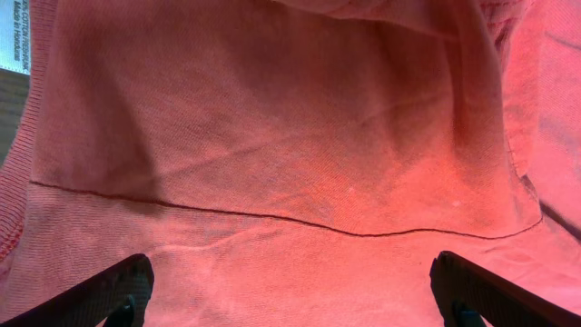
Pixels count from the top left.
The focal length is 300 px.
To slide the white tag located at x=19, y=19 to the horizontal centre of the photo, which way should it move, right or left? right
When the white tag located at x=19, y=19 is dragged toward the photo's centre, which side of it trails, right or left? left
